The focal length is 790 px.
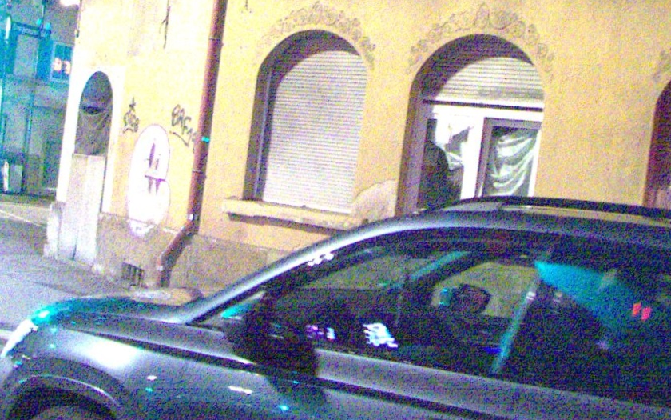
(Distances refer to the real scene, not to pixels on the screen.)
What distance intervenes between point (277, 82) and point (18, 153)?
26.3 meters

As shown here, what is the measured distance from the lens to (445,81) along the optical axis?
7693 millimetres

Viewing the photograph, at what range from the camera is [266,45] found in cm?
840

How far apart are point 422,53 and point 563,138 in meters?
1.57

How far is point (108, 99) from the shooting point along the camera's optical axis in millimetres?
11795

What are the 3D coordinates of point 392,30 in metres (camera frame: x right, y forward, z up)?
(0.56, 7.72, 1.69)

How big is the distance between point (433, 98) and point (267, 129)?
76.5 inches

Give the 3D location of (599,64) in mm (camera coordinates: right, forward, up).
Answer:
(2279, 6791, 1209)

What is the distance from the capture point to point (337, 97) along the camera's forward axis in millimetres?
8253

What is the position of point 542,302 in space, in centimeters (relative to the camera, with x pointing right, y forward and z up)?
(60, 227, -26)

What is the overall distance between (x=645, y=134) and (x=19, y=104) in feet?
97.2

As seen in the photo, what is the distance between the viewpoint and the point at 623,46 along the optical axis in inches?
265

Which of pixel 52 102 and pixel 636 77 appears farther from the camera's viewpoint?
pixel 52 102

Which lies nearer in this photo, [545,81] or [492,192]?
[545,81]

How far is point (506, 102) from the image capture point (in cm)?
740

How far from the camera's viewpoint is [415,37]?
24.9 ft

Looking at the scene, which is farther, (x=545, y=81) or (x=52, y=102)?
(x=52, y=102)

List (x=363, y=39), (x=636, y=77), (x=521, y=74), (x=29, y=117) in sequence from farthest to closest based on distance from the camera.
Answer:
(x=29, y=117)
(x=363, y=39)
(x=521, y=74)
(x=636, y=77)

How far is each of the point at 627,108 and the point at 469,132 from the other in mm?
1537

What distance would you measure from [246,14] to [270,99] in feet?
2.99

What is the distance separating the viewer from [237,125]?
8569 mm

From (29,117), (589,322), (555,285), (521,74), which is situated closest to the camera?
(589,322)

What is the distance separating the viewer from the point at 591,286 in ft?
7.11
